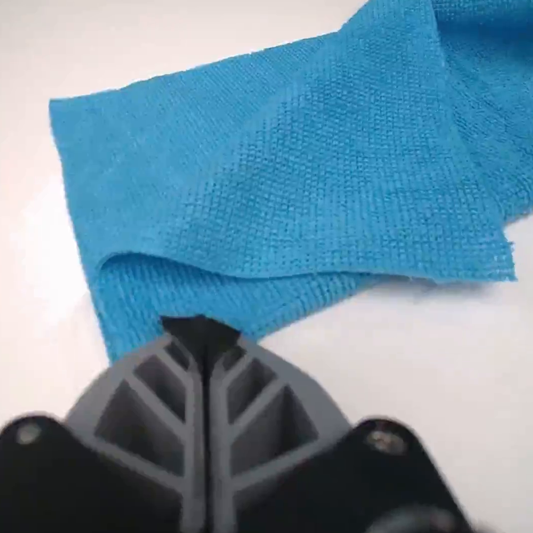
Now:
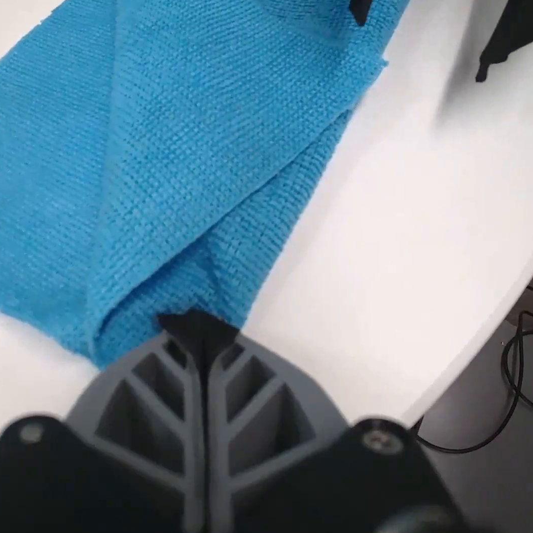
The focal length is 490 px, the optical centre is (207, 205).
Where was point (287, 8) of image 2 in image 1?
[516, 127]
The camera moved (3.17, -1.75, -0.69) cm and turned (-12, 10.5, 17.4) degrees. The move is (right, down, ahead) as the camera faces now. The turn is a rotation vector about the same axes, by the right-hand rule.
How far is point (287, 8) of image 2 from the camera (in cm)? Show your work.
Same point in image 1: (516, 127)
Lens distortion: too large to triangulate
Estimated depth: about 17.8 cm
